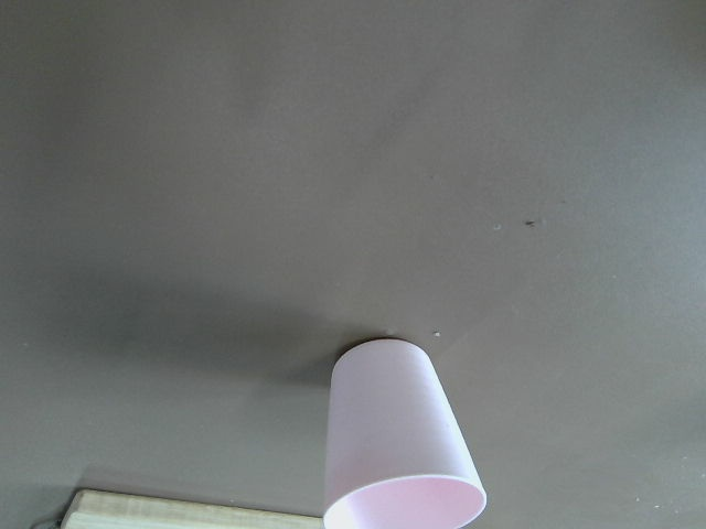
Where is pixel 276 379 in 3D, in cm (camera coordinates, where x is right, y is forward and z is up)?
(-4.6, 29.8, -6.8)

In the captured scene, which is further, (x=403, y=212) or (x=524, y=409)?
(x=524, y=409)

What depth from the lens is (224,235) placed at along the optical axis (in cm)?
22.2

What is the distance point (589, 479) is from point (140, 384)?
37.9cm

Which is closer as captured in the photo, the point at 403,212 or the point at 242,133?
the point at 242,133

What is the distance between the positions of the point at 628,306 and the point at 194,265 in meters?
0.230

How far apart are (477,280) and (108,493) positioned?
313 mm

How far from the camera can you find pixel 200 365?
0.282m

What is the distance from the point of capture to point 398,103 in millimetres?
187

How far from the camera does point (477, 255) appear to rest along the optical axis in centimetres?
24.4

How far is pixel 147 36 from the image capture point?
164 mm

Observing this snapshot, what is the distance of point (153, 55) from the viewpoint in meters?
0.168

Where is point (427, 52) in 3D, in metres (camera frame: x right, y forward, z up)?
(0.025, 0.175, 0.072)

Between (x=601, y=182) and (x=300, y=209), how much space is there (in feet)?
0.428

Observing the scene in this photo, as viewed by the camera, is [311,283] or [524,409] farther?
[524,409]

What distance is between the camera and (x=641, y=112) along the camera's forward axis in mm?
199

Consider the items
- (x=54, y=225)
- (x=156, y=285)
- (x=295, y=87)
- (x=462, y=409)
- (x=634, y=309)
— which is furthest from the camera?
(x=462, y=409)

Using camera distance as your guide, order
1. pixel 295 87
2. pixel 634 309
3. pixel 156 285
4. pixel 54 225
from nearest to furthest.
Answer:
pixel 295 87, pixel 54 225, pixel 156 285, pixel 634 309

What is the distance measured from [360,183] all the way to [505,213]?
68 mm

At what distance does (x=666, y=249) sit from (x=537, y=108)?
4.59 inches

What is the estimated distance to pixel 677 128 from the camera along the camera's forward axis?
20.5 centimetres

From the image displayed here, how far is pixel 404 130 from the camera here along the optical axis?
19.5cm

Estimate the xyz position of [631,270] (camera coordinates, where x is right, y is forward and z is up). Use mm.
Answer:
(142, 262, -4)
